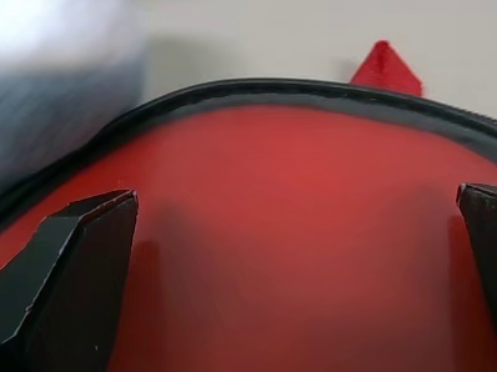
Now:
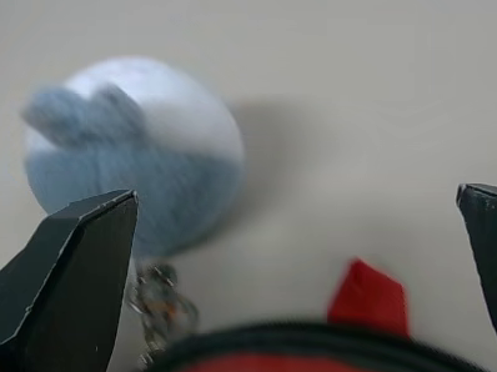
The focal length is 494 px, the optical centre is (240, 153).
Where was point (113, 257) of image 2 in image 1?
on the gripper
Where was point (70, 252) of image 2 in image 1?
on the gripper
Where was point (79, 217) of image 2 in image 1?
on the gripper
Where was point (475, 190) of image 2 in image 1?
on the gripper
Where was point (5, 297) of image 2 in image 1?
on the gripper
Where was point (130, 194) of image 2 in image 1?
on the gripper
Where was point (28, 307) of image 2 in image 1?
on the gripper
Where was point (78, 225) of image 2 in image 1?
on the gripper
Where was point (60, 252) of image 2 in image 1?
on the gripper
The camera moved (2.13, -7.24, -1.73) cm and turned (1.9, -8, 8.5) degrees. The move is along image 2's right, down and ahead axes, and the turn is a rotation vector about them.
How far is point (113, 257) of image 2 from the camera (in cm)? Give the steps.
In image 1: it moves with the camera, so can't triangulate
Estimated depth ≈ 8.8 cm
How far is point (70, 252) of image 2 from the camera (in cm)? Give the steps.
In image 1: it moves with the camera, so can't triangulate
Estimated depth ≈ 7.0 cm
